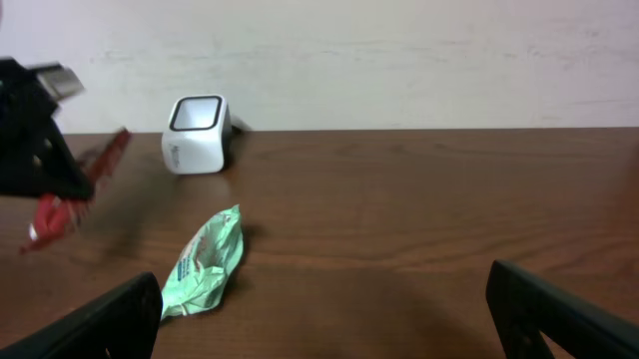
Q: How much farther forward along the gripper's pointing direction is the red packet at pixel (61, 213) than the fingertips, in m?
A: About 0.171 meters along the axis.
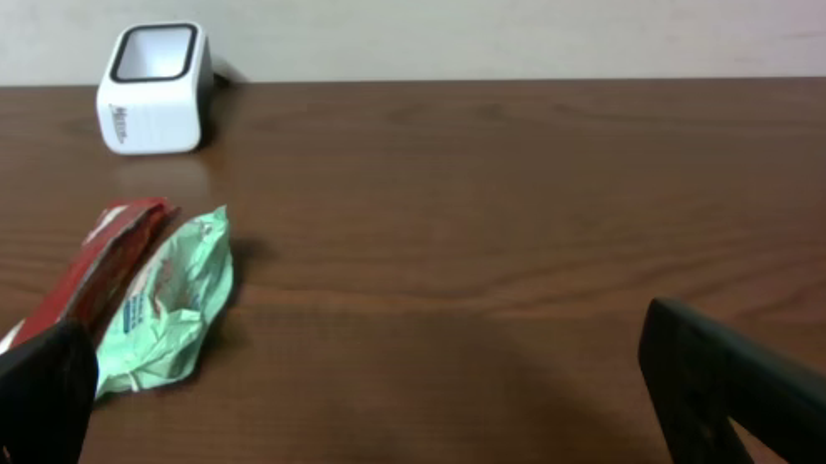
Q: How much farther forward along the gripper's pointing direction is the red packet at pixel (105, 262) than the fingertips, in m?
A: About 0.196 meters along the axis.
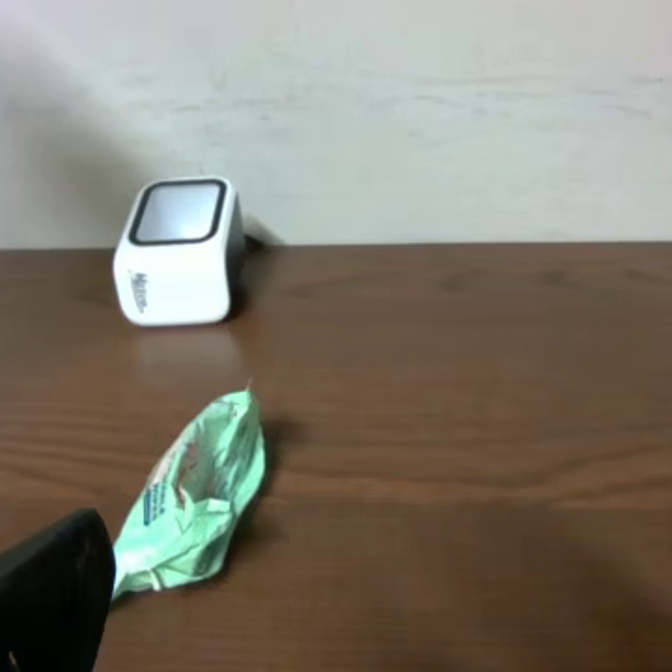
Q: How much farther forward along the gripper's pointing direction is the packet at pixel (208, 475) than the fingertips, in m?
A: About 0.163 meters along the axis.
